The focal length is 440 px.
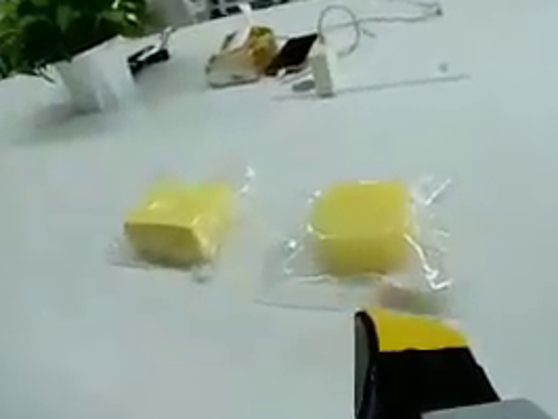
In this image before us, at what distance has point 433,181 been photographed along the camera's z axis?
0.400 meters

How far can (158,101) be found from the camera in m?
0.782

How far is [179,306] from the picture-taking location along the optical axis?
1.177 ft

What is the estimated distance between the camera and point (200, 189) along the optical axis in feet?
1.386

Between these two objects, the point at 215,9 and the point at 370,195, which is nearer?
the point at 370,195

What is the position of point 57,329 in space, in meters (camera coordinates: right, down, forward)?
(-0.193, 0.119, 0.359)

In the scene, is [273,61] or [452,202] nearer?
[452,202]

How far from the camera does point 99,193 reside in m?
0.555

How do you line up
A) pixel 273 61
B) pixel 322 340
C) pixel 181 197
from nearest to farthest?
pixel 322 340 < pixel 181 197 < pixel 273 61

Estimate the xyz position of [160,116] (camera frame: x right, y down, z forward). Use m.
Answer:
(-0.202, -0.159, 0.725)

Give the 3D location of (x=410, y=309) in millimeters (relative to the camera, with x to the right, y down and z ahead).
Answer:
(95, 72, 301)

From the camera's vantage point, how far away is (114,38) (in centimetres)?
78.8

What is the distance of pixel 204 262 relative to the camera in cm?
39.6

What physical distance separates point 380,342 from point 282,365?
208mm

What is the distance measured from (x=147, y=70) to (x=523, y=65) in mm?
832

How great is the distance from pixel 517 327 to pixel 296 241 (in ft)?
0.668

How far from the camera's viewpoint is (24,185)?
63.8cm

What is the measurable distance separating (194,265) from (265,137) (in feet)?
0.728

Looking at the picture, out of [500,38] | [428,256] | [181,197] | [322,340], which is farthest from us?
[500,38]

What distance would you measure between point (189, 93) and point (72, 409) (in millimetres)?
613

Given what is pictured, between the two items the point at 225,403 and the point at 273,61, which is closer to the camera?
the point at 225,403

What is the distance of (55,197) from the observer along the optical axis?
0.576 meters

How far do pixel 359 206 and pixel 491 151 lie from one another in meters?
0.171
